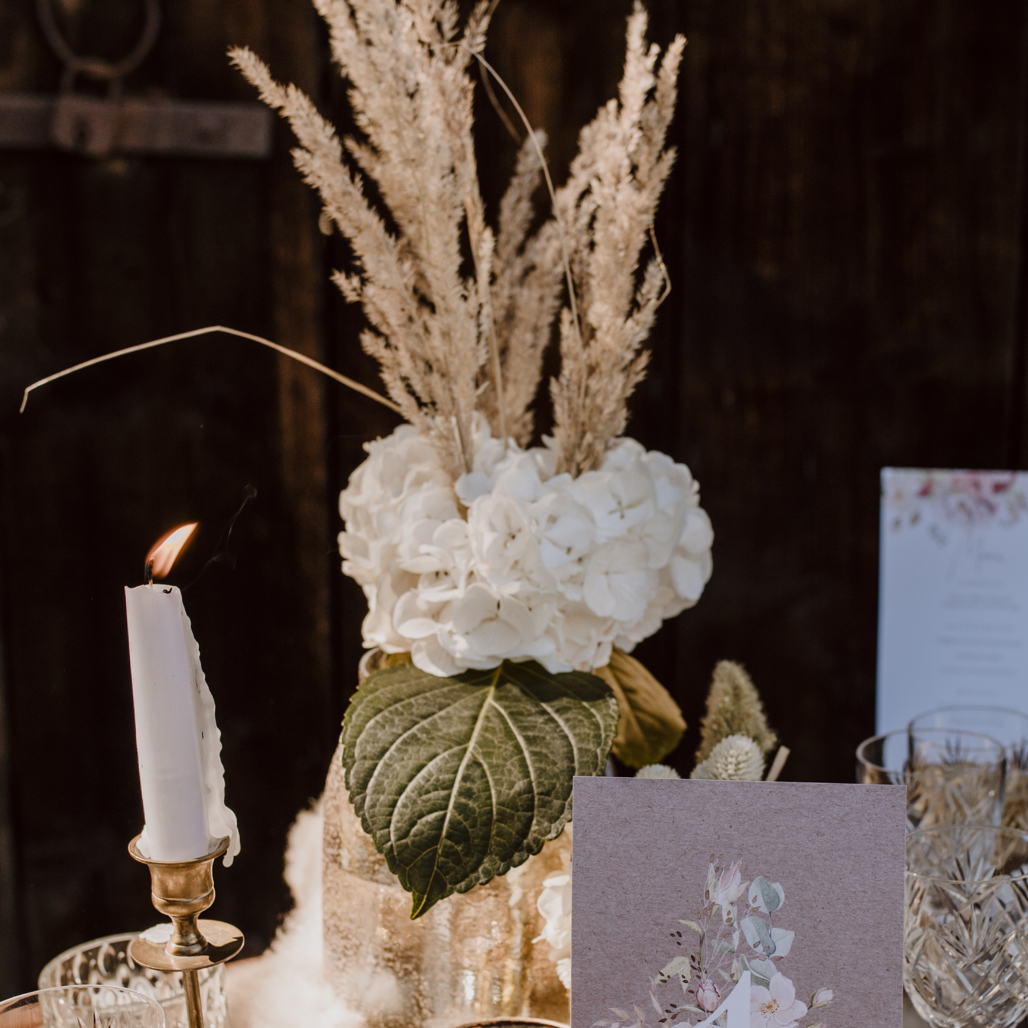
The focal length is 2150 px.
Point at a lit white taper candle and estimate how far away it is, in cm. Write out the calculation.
Location: (175, 720)
Edges: (155, 545), (189, 860)
Size in the image = sqrt((189 - 155)^2 + (860 - 545)^2) = 317 px
Actual size ≈ 9.7 cm
Depth = focal length * actual size / size in the image = 2150 * 9.7 / 317 = 65.8 cm
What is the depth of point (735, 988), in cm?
64.6
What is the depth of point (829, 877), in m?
0.65
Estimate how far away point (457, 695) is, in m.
0.71
